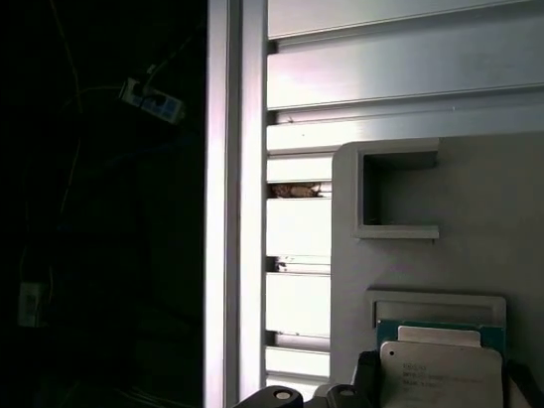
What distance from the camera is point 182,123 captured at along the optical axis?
1.29 meters

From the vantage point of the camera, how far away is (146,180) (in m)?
1.33

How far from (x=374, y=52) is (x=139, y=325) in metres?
1.30

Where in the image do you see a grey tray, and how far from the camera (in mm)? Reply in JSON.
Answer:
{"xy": [517, 226], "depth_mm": 152}

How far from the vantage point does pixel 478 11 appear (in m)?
0.17

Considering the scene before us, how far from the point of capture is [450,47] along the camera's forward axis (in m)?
0.17

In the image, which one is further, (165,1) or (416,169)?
(165,1)

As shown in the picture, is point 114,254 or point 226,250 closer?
point 226,250

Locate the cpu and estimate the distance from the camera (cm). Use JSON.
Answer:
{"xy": [443, 391], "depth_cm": 15.4}

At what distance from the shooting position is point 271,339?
20.4 cm

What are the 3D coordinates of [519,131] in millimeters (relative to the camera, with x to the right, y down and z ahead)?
(103, -30, 162)

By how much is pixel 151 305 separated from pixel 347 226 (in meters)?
1.21

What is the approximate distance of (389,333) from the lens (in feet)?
0.56

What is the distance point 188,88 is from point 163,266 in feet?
1.90

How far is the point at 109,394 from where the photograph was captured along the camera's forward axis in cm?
135.7

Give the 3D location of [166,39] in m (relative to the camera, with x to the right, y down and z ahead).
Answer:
(-0.358, -0.558, 1.359)

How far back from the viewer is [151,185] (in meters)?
1.32

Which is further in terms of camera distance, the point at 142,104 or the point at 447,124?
the point at 142,104

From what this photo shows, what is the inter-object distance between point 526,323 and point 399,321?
4.8cm
